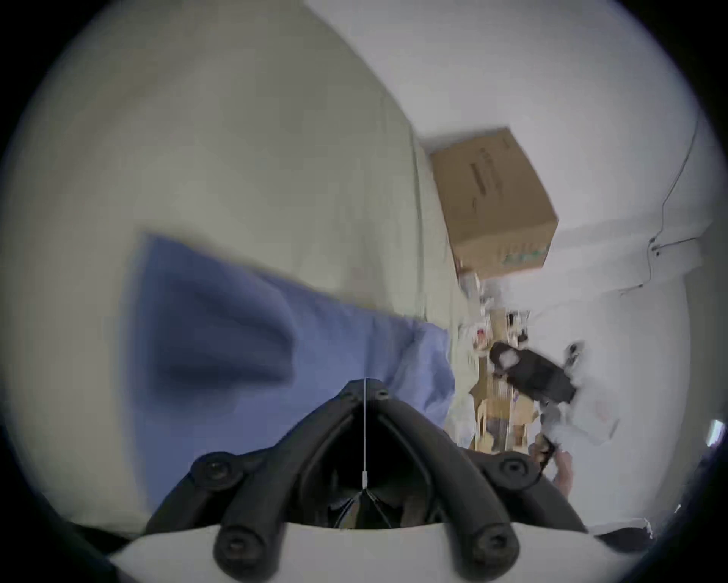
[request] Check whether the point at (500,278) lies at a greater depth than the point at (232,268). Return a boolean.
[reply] true
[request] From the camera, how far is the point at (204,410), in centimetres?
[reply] 9.5 cm
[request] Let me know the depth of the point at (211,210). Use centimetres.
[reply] 11.7 cm
